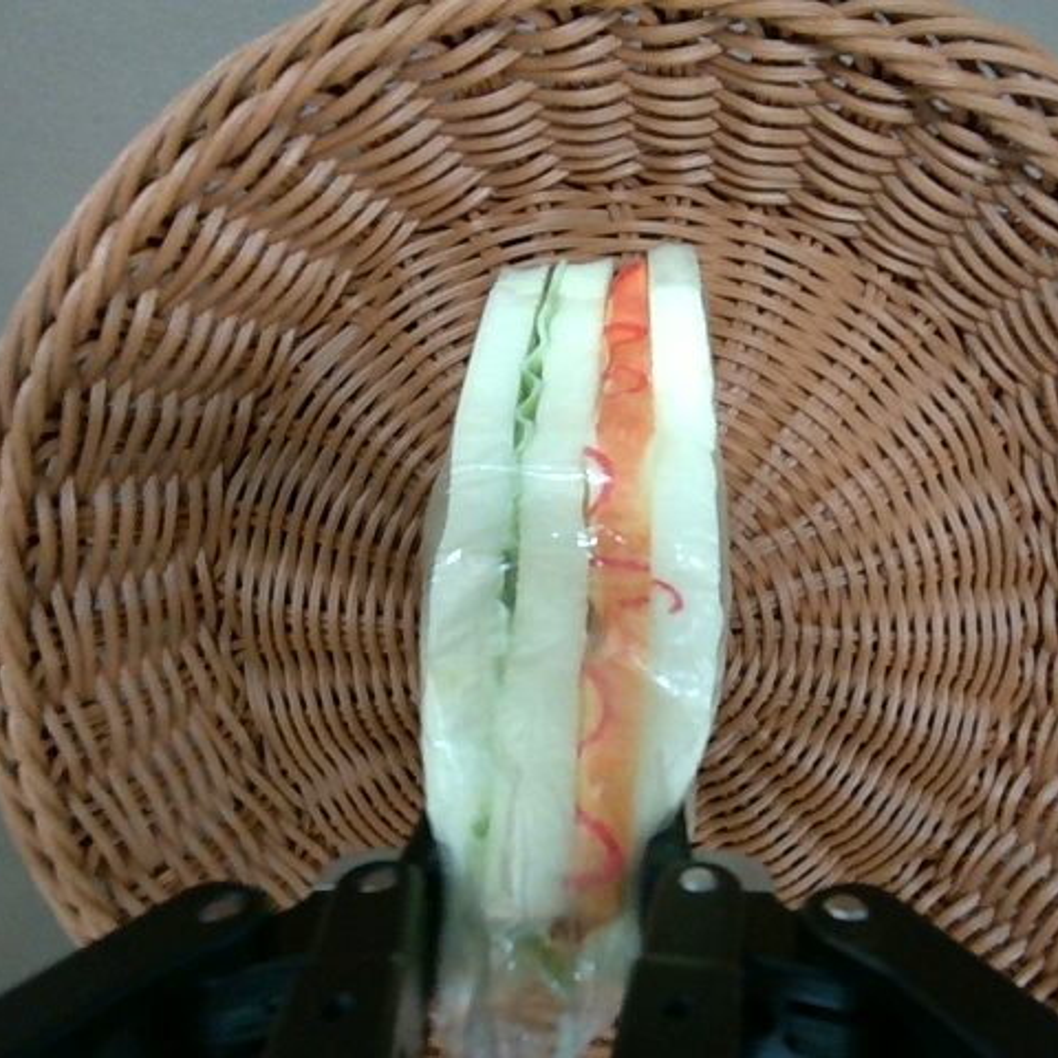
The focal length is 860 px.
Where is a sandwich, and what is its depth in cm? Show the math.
Location: (569, 640)
Endpoints: (422, 651), (724, 651)
Size in the image = 724 - 422 = 302 px
Actual size ~ 4.9 cm
Distance = focal length * actual size / size in the image = 860 * 4.9 / 302 = 14.0 cm
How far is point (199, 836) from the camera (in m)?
0.221
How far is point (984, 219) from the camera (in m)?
0.182
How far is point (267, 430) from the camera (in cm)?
21.8
